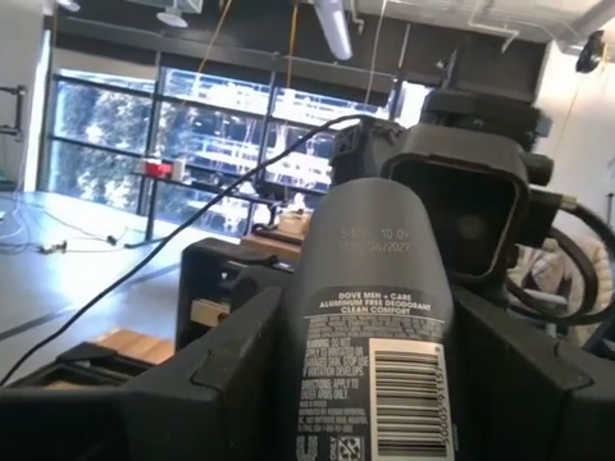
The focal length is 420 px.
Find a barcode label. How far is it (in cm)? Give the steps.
Pixel: (408, 386)
Opposite edges: (370, 401), (447, 399)
Size in pixels = √((447 − 370)² + (401 − 399)²) = 77 px
Physical size ≈ 1.4 cm
Depth = focal length × physical size / size in pixels = 420 × 1.4 / 77 = 7.6 cm
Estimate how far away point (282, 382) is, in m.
0.081
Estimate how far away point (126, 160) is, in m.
4.734
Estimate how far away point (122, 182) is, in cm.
477.0
